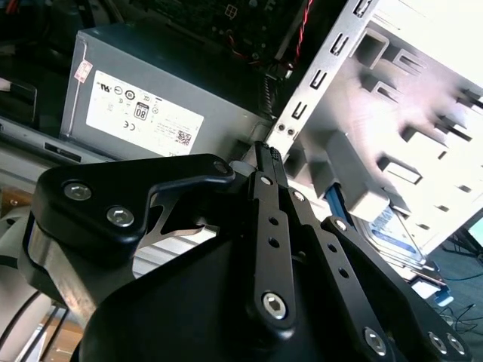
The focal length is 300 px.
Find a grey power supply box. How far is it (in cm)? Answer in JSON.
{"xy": [149, 94], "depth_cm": 20.4}
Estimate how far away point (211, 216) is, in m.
0.12
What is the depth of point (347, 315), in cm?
6.9
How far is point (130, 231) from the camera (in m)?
0.07
